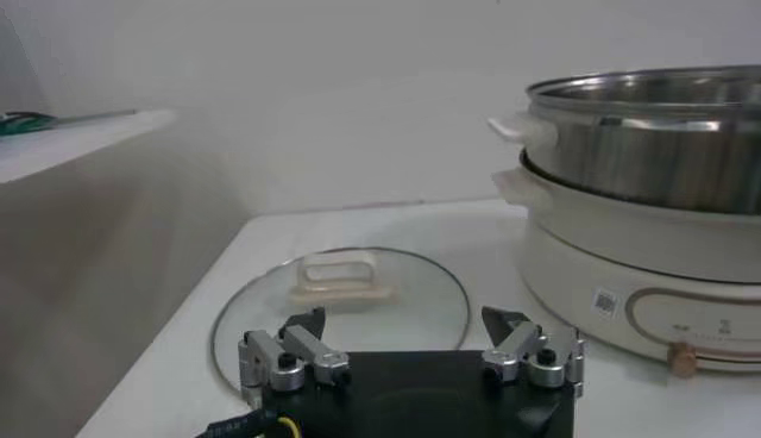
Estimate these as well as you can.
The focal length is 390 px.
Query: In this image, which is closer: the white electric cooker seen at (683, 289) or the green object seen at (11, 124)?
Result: The white electric cooker.
